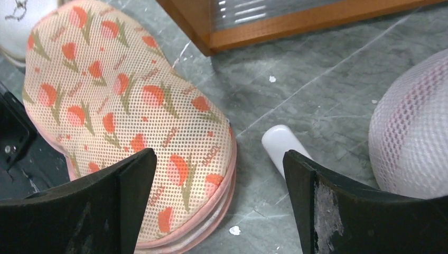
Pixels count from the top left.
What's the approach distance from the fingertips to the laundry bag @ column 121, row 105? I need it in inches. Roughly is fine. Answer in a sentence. Along the tool axis, the laundry bag @ column 121, row 105 sits beyond the tool tip by 4in.
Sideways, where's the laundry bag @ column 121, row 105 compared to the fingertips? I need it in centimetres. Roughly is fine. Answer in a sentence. The TCP must translate sideways to align with the laundry bag @ column 121, row 105, by 11cm left.
